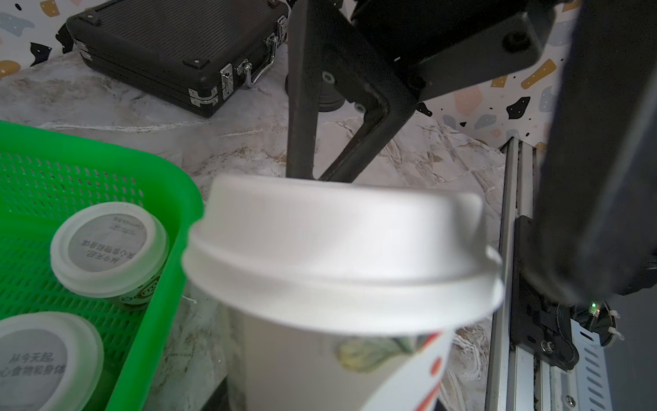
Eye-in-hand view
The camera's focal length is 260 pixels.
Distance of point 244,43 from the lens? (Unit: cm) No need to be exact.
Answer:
42 cm
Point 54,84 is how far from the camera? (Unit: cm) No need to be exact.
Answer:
37 cm
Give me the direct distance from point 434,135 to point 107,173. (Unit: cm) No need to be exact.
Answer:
49 cm
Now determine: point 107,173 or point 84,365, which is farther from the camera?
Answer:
point 107,173
